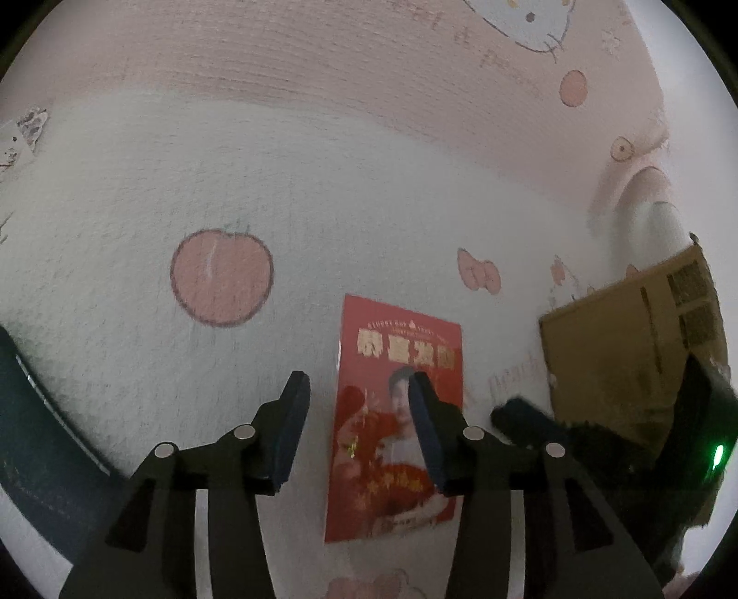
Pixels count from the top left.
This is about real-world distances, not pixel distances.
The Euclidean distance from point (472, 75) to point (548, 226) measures 250 mm.
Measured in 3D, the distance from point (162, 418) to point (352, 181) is 194 mm.
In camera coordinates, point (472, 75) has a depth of 201 mm.
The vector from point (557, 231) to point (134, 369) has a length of 514 mm.
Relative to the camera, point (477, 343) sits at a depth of 205 mm.
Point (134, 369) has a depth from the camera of 100 mm.
